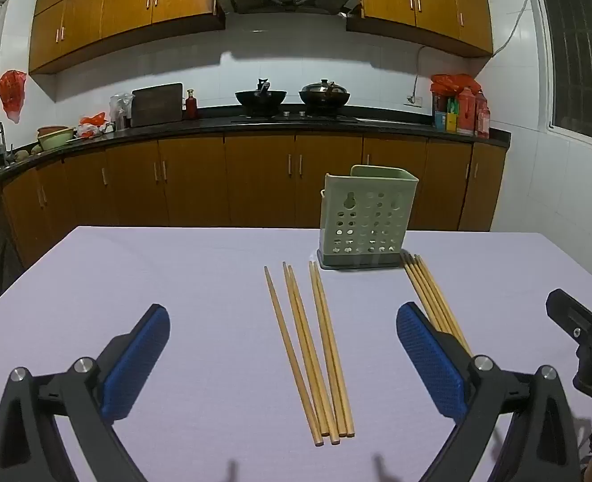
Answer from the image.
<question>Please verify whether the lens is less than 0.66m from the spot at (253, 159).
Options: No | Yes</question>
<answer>No</answer>
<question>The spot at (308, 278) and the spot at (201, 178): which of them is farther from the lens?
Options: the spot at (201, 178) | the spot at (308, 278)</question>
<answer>the spot at (201, 178)</answer>
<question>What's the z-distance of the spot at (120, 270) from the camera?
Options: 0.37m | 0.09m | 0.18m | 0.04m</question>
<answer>0.37m</answer>
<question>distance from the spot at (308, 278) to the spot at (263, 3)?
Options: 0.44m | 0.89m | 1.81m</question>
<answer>1.81m</answer>
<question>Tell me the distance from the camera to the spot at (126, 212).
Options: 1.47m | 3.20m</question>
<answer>1.47m</answer>
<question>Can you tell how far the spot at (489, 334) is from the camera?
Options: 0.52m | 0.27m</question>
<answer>0.27m</answer>
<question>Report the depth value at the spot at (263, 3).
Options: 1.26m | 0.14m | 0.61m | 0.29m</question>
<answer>1.26m</answer>
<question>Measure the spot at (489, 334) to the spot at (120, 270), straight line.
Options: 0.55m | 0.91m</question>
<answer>0.55m</answer>
